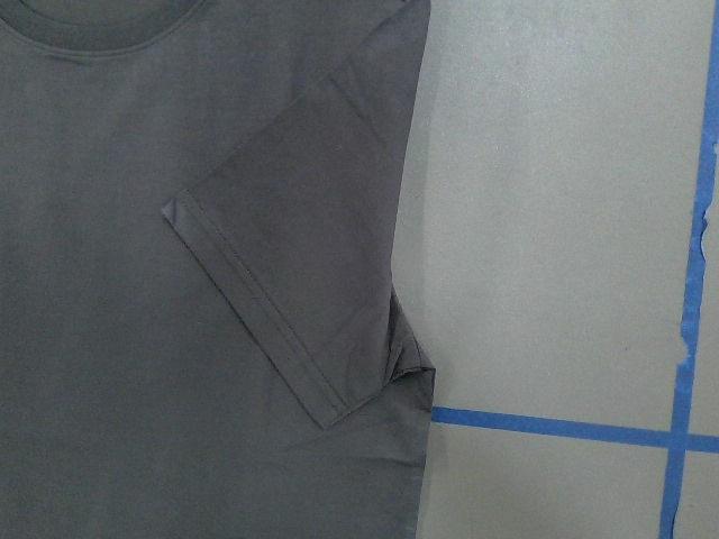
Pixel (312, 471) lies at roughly 12.8 inches from the camera.
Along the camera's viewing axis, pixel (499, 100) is 12.4 inches out.
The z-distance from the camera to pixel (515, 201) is 12.3 inches.
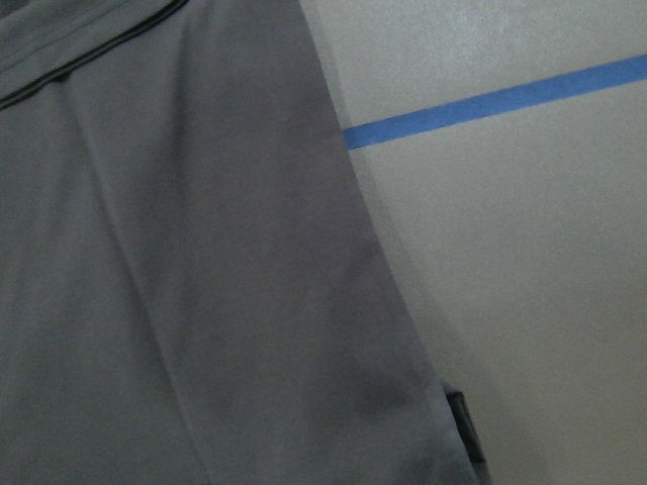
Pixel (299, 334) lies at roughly 7.9 inches from the camera.
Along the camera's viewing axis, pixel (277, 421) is 7.7 inches out.
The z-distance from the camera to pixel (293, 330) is 7.9 inches.
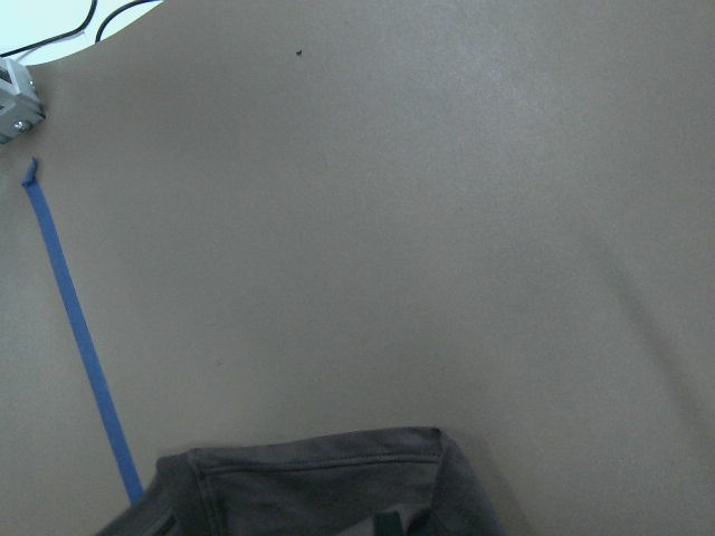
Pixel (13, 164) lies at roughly 12.9 inches from the camera.
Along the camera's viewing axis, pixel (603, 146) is 9.7 inches out.
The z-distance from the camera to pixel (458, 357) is 9.9 inches.
